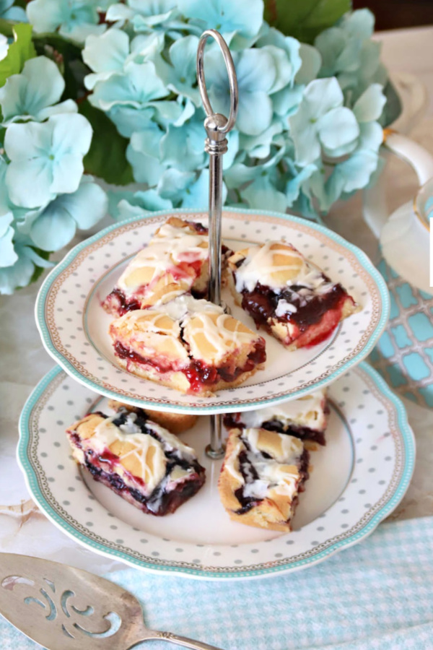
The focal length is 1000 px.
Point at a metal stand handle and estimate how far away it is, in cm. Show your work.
Position in the image: (214, 211)
Opposite edges: (214, 29), (217, 457)
Size in the image = √((217 − 214)² + (457 − 29)²) = 428 px
Actual size ≈ 23.0 cm
Depth = focal length × actual size / size in the image = 1000 × 23.0 / 428 = 53.7 cm
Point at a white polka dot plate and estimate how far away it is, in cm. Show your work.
Position in the image: (203, 518)
Opposite edges: (32, 492), (408, 481)
Size in the image = √((408 − 32)² + (492 − 481)²) = 376 px
Actual size ≈ 23.3 cm
Depth = focal length × actual size / size in the image = 1000 × 23.3 / 376 = 62.0 cm
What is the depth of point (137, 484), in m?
0.609
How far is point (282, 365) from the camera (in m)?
0.573
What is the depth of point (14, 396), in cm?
71.2
